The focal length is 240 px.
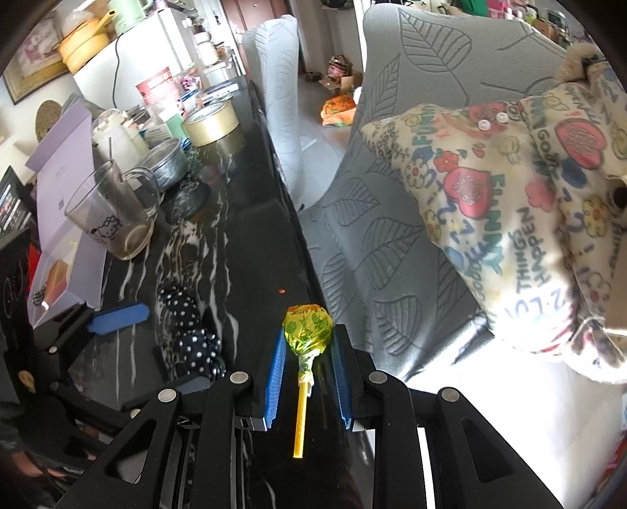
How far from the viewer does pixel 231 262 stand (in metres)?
0.213

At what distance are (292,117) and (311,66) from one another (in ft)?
10.508

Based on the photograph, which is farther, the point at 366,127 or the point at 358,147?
the point at 358,147

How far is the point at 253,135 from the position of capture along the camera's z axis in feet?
1.136

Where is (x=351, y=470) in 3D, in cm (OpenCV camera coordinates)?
(2.8, 13.0, 11.2)

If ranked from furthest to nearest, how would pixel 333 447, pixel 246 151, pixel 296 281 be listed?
pixel 246 151, pixel 296 281, pixel 333 447

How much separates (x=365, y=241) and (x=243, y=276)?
0.219 metres

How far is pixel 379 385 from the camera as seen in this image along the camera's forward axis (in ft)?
0.237

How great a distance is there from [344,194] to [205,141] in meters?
0.273

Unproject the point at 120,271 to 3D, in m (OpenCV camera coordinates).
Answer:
(-0.246, 0.005, 0.245)

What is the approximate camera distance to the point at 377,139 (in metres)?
0.190

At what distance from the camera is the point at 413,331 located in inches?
10.61

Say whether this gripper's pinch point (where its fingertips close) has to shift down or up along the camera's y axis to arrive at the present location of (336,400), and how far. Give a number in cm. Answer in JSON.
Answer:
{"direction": "down", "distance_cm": 5.1}

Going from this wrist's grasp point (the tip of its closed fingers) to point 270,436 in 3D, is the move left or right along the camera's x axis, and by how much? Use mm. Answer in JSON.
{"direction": "left", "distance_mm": 27}

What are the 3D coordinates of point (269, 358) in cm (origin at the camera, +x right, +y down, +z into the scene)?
(-1.5, 3.6, 9.0)

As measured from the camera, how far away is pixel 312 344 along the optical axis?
11.1 cm

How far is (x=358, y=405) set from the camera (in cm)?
6.8

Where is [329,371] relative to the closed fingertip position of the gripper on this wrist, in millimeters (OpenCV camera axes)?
(13, 34, 23)

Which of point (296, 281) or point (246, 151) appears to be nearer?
point (296, 281)

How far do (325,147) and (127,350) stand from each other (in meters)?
1.671

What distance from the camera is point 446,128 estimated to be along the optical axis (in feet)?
0.441

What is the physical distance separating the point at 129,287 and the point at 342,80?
2.173m

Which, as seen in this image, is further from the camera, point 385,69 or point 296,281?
point 385,69

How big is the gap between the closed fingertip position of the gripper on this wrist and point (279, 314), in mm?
55

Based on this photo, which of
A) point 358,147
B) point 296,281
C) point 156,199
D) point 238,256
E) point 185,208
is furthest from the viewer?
point 358,147

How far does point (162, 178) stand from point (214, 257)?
0.177 metres

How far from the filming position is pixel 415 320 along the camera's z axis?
26.6cm
